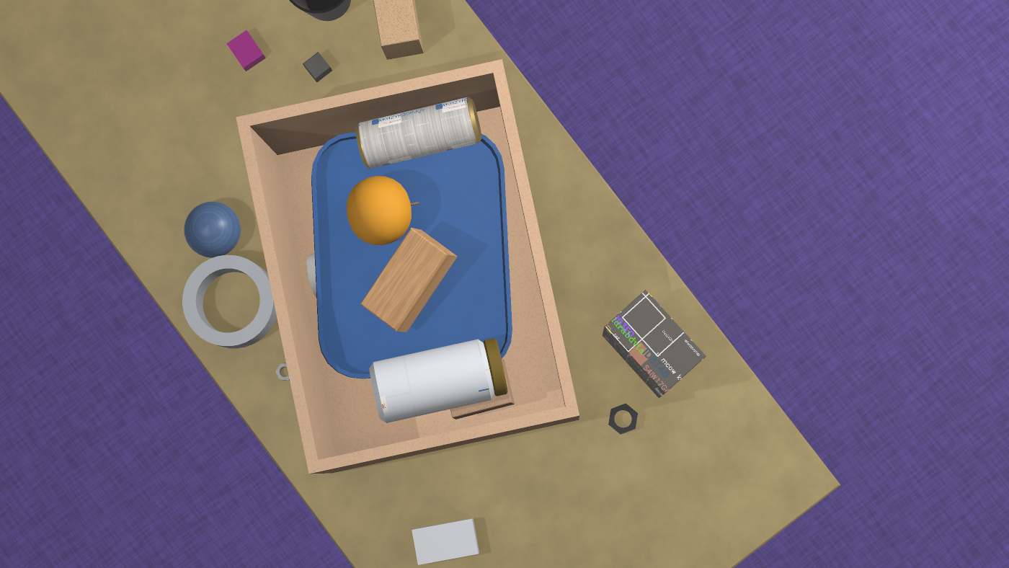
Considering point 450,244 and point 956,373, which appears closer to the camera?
point 450,244

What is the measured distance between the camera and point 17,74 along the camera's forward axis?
2529 millimetres

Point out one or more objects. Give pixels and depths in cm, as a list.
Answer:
- jar (437,380): 228.0 cm
- tray (442,213): 238.3 cm

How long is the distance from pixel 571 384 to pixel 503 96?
12.79 inches

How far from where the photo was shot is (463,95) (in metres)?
2.38

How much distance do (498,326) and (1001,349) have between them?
109.7 centimetres

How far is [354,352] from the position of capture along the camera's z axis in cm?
236.1

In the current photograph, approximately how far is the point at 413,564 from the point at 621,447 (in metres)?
0.28

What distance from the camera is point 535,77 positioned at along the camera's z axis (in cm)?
322.8

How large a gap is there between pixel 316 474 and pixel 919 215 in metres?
1.17

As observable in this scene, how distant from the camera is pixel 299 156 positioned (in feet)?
8.22

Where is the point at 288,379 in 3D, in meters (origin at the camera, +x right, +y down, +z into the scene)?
(-0.257, 0.114, 2.476)

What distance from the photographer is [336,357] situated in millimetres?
2359

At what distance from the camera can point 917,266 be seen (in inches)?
125.33

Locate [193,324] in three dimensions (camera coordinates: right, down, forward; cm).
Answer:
(-36.6, 4.7, 244.7)

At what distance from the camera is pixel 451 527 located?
95.91 inches

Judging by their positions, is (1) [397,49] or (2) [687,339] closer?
(2) [687,339]

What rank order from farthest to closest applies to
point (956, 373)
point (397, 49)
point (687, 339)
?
point (956, 373)
point (397, 49)
point (687, 339)
